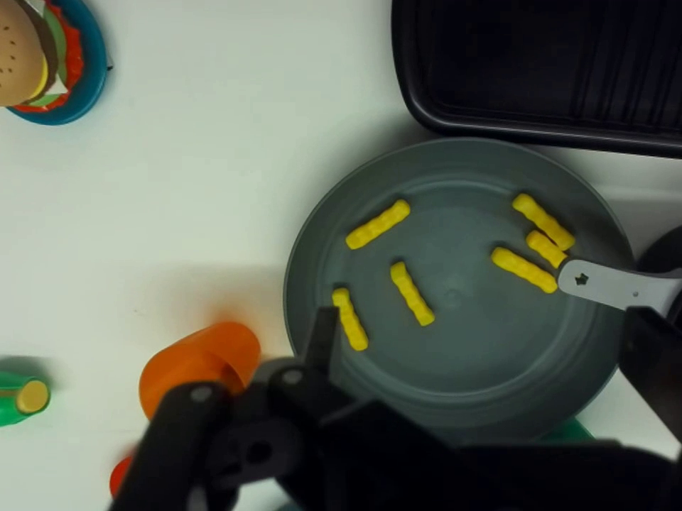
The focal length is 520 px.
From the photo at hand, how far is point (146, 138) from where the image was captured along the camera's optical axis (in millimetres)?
387

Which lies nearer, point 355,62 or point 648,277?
point 648,277

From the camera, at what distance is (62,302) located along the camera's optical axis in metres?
0.448

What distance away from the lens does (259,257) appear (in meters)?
0.410

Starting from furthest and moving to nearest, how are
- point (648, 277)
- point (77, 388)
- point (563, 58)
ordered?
point (77, 388), point (563, 58), point (648, 277)

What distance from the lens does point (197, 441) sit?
0.316 feet

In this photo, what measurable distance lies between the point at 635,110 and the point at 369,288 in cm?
22.3

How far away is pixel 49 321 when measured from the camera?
0.456 metres

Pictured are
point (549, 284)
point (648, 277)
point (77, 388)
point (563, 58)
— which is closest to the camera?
point (648, 277)

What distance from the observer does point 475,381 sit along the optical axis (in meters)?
0.415

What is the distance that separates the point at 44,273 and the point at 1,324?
0.069 m

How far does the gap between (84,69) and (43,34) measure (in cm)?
3.3

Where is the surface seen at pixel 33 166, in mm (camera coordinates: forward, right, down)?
(407, -229, -67)

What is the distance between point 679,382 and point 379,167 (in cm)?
24.9

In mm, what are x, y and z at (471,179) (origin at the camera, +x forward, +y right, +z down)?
(358, 91, -53)

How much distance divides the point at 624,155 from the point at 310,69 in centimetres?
22.2

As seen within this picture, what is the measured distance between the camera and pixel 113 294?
439mm

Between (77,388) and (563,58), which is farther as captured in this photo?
(77,388)

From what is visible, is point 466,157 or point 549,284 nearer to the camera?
point 466,157

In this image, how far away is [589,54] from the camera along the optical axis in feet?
1.070

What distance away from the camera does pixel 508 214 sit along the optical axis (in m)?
0.368

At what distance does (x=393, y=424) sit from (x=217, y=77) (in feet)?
1.071

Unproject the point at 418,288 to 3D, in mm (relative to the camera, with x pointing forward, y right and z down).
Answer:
(398, 60, 26)
